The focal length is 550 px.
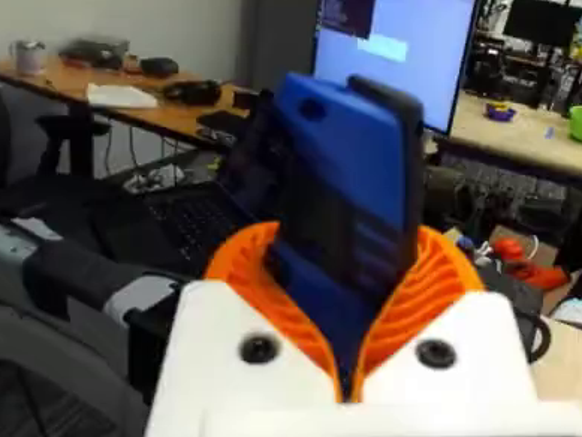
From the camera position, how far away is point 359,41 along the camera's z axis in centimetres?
157.0

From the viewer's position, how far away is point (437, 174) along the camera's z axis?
271.6 centimetres

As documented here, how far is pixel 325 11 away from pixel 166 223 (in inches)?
40.17

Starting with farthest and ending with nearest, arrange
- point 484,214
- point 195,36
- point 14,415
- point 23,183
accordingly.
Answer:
1. point 195,36
2. point 484,214
3. point 23,183
4. point 14,415

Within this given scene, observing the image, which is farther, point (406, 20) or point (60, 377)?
point (406, 20)

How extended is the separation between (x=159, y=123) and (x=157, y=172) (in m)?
1.424

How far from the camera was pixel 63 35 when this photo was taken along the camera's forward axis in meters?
2.273

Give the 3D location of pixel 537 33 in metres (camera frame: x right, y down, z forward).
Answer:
(2.218, -1.664, 4.722)

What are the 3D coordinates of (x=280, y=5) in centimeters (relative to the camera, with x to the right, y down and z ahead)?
(-6.0, -125.6, 318.2)

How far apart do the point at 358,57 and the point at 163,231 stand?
3.102 ft

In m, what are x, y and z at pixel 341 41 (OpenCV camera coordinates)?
(0.154, -0.536, 1.626)

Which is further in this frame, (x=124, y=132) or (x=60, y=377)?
(x=124, y=132)

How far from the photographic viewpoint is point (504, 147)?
6.448 ft

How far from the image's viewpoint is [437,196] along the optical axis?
2.512 meters

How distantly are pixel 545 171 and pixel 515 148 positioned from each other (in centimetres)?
13.4

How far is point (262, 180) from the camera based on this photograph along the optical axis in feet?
3.026

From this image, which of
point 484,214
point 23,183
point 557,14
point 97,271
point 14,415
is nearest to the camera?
point 97,271

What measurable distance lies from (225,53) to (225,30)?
13.0cm

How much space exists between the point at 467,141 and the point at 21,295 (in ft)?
5.895

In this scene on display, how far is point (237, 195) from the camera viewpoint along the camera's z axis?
0.975 metres

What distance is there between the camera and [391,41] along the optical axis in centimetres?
148.7

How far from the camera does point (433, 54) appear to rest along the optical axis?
55.18 inches
